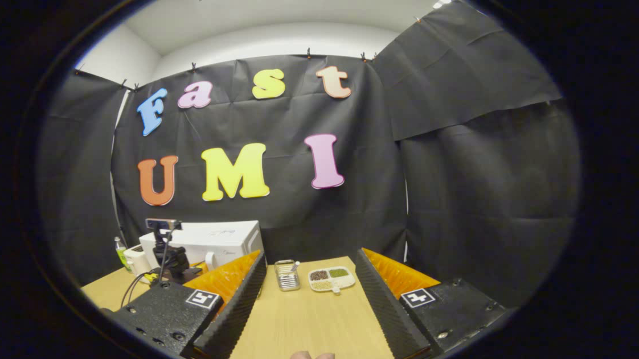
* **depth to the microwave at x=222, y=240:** 46.3 cm.
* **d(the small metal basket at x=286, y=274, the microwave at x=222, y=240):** 27.0 cm.
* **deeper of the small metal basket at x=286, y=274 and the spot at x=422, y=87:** The spot at x=422, y=87.
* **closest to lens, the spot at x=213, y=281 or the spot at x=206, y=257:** The spot at x=213, y=281.
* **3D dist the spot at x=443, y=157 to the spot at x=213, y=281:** 88.3 cm.
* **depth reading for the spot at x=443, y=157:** 67.9 cm.
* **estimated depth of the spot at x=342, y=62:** 99.7 cm.
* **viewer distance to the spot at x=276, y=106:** 89.2 cm.
